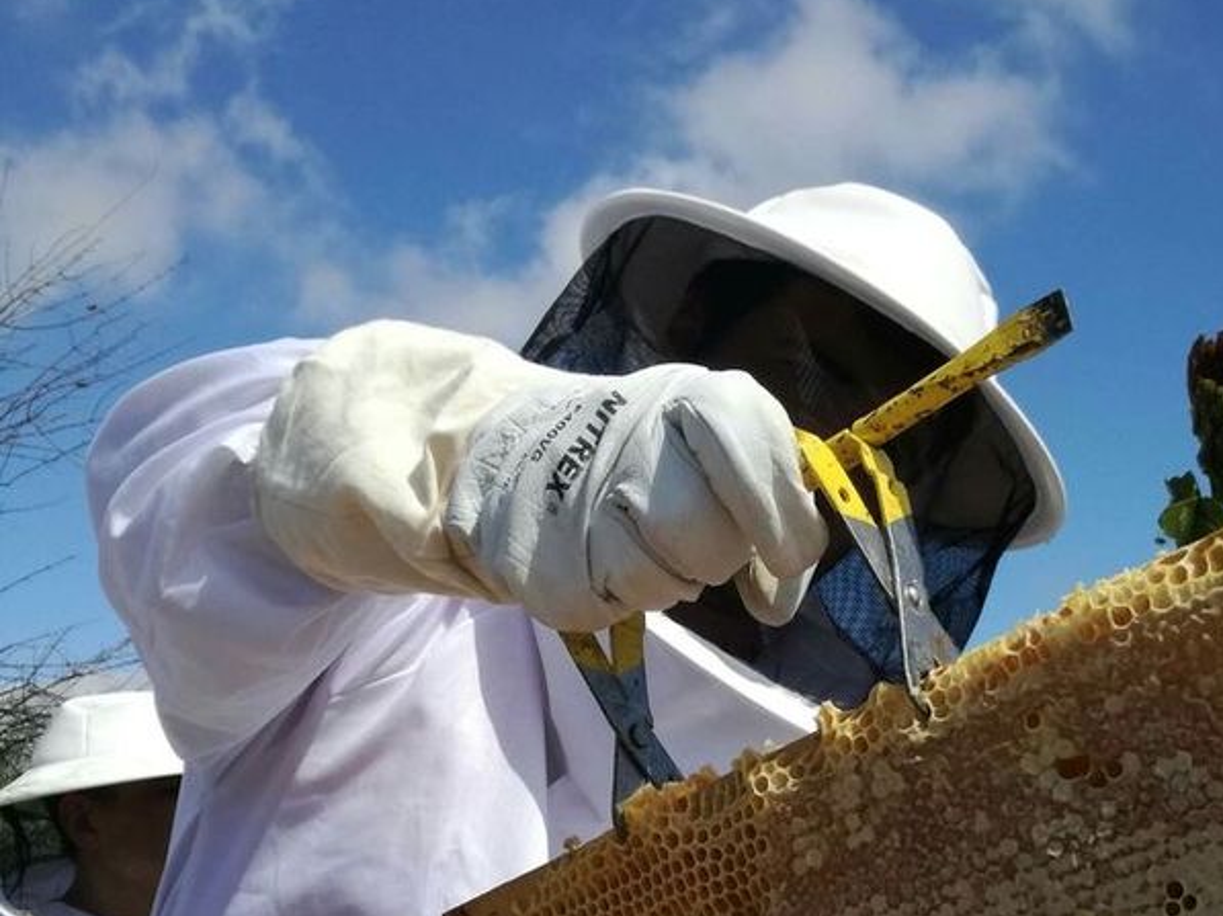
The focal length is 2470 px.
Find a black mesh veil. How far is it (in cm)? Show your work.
Location: (818, 394)
Opposite edges: (621, 226), (974, 623)
Apparent size = √((974 − 621)² + (623 − 226)²) = 531 px
True size ≈ 37.3 cm
Distance from the camera = focal length × true size / apparent size = 2470 × 37.3 / 531 = 173.5 cm
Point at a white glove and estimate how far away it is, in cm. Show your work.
Location: (638, 498)
Opposite edges: (449, 503), (810, 494)
Apparent size = √((810 − 449)² + (503 − 494)²) = 361 px
True size ≈ 19.5 cm
Distance from the camera = focal length × true size / apparent size = 2470 × 19.5 / 361 = 133.4 cm
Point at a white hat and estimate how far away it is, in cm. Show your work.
Location: (865, 269)
Opposite edges: (619, 191), (1062, 478)
Apparent size = √((1062 − 619)² + (478 − 191)²) = 528 px
True size ≈ 36.4 cm
Distance from the camera = focal length × true size / apparent size = 2470 × 36.4 / 528 = 170.3 cm
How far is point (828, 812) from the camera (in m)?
1.316
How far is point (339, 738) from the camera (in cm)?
159.2
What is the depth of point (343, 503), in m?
1.394
